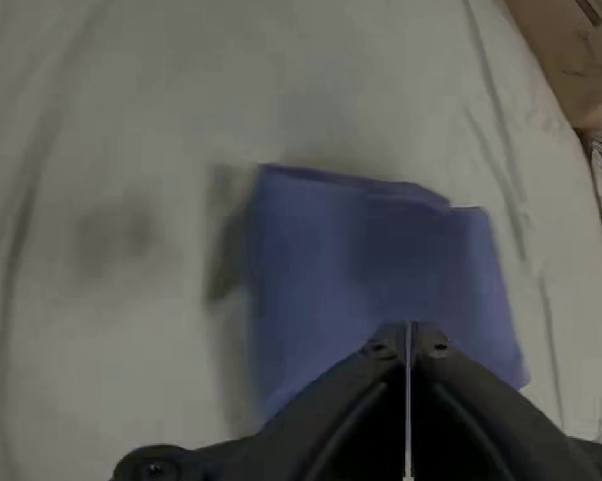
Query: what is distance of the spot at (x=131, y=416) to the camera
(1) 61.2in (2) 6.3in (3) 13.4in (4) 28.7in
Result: 2
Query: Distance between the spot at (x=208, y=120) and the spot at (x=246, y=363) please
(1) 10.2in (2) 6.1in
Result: 2
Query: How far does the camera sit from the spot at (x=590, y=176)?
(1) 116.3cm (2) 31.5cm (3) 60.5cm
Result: 3
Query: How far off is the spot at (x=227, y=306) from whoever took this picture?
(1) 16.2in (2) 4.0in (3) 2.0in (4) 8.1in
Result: 4
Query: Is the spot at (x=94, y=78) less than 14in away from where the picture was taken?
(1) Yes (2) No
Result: 1
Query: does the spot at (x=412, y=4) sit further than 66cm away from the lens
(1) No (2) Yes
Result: 1
